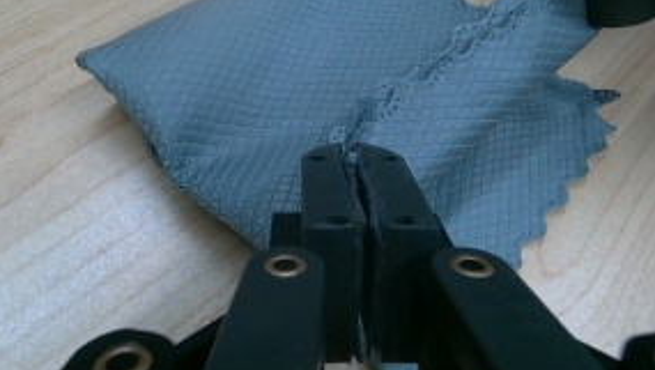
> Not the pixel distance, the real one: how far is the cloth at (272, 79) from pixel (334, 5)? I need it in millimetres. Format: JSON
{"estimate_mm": 45}
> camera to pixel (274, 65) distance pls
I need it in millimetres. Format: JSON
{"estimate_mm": 138}
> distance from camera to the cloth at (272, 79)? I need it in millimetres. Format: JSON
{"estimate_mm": 135}
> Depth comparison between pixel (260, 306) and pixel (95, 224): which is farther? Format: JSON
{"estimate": "pixel (95, 224)"}
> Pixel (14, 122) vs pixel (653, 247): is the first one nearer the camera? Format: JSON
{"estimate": true}
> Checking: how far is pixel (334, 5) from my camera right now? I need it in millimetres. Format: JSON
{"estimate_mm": 163}
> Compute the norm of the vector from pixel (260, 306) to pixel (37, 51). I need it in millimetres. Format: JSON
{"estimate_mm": 123}
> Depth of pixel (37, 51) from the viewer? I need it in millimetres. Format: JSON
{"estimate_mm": 141}
